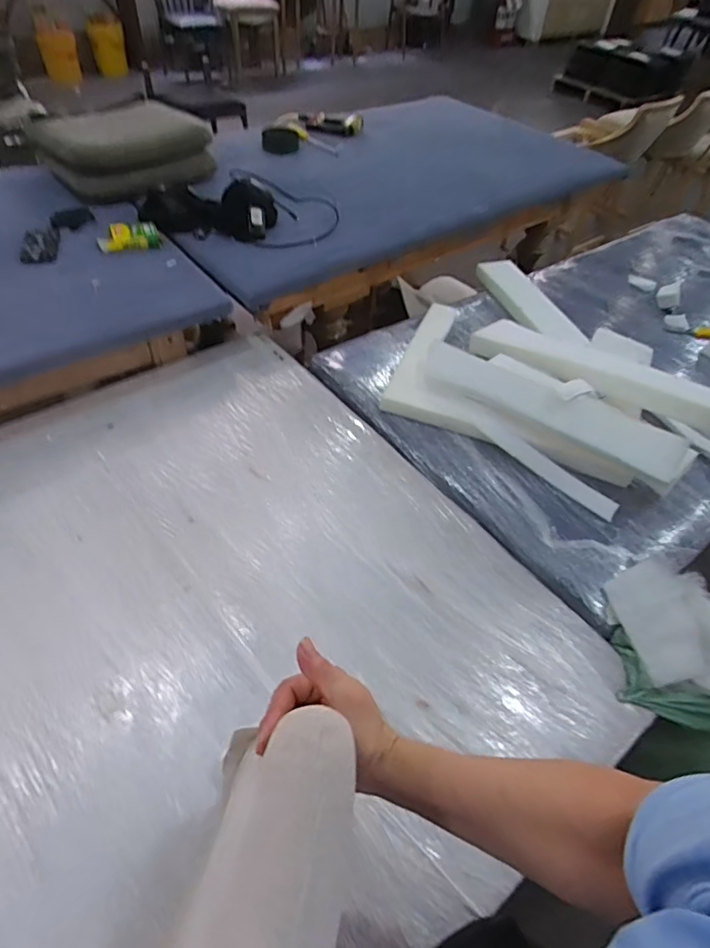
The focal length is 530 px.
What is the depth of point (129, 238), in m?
1.384
